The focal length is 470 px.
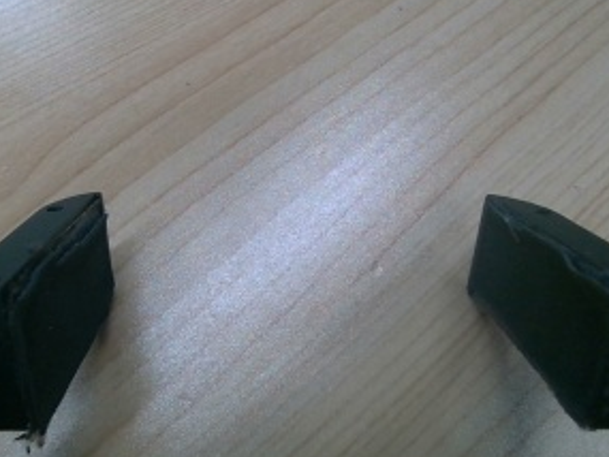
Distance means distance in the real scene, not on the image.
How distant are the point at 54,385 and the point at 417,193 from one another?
0.090 m

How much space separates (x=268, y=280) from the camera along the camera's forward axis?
0.345 ft

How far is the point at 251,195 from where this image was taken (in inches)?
4.47

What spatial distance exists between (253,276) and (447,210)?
0.051 meters

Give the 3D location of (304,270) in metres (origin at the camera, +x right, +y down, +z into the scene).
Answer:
(0.000, 0.010, 0.107)

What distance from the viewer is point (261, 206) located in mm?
113

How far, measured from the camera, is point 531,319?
0.212ft

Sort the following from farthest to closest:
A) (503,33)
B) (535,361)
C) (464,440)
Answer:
1. (503,33)
2. (464,440)
3. (535,361)

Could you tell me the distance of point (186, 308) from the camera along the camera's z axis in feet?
0.329

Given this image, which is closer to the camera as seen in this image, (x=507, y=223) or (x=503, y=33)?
(x=507, y=223)

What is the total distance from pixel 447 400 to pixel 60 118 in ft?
0.380

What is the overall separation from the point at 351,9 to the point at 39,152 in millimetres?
100

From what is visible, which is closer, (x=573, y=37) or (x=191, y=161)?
(x=191, y=161)

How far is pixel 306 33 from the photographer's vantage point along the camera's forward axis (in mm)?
138

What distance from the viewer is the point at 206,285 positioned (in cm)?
10.3

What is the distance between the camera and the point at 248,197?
0.372ft

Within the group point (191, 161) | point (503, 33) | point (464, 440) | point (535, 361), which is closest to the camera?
point (535, 361)

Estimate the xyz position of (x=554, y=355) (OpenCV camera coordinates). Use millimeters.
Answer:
(31, 16, 60)

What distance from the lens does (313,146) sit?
0.121 m

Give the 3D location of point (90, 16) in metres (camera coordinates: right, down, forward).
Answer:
(-0.064, -0.064, 0.133)

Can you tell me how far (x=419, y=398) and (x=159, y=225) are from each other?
2.72 inches

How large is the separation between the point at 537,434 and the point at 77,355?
0.294 ft
